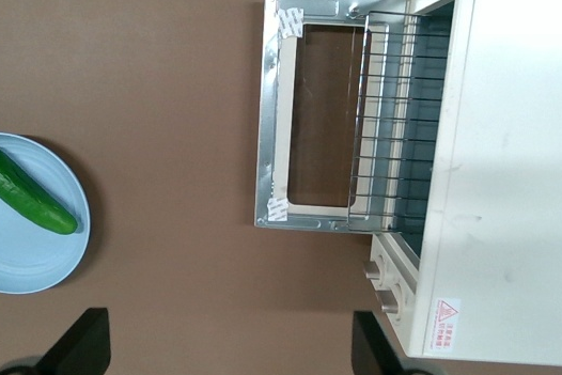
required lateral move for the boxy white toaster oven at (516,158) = right
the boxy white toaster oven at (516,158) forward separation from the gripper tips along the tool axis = 0.19 metres
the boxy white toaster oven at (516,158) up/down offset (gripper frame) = up 0.04 metres
